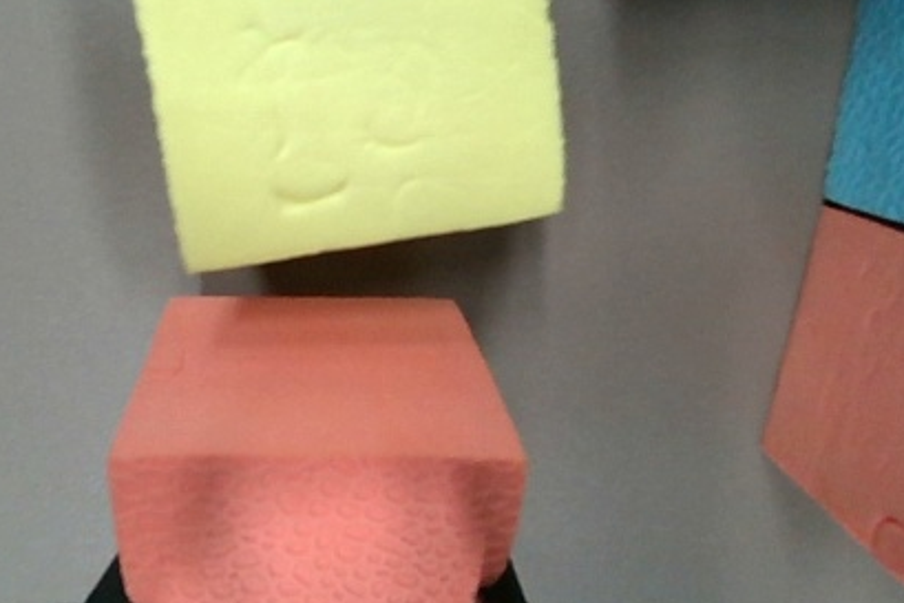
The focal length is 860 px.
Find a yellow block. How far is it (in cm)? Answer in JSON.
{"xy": [343, 3], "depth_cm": 12.8}
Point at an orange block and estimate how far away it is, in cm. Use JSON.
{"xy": [317, 462], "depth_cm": 12.0}
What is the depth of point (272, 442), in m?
0.122
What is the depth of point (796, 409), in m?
0.199
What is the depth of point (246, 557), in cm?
12.4
